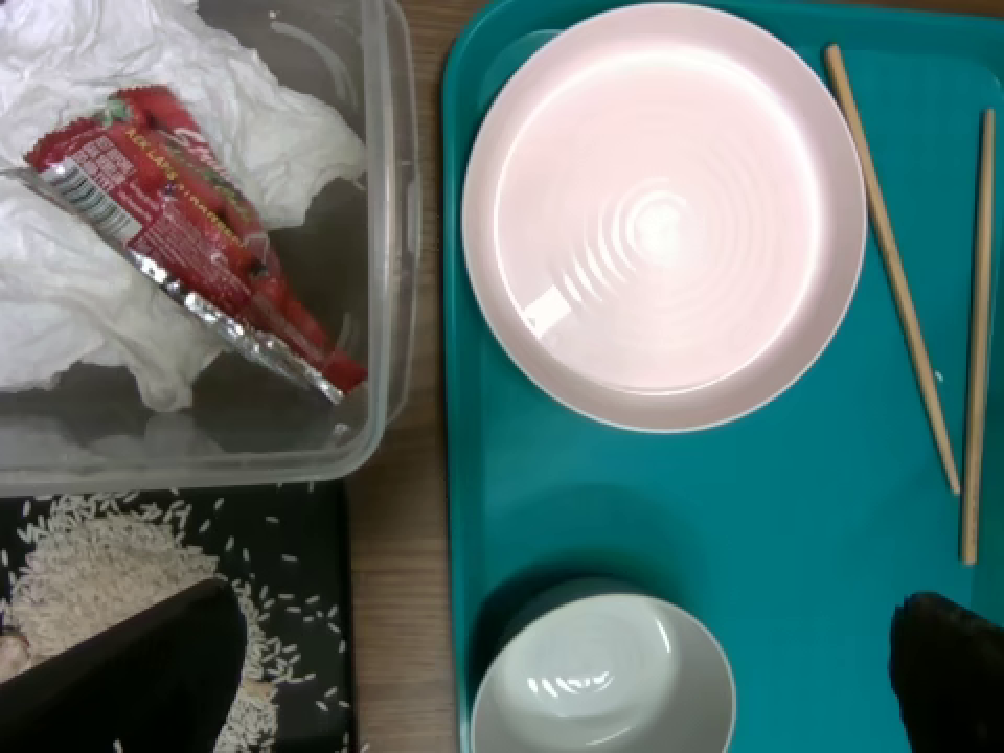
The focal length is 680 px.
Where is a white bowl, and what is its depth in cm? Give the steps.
Location: (607, 680)
Endpoints: (486, 673), (731, 673)
Span in the image = 731 - 486 = 245 px
Physical span ≈ 11.4 cm
Distance from the camera = focal length × physical span / span in the image = 680 × 11.4 / 245 = 31.6 cm
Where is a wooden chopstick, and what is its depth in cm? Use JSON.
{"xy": [925, 373], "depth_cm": 35.2}
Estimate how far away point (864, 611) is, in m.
0.369
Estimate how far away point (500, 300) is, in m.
0.299
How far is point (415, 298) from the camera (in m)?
0.300
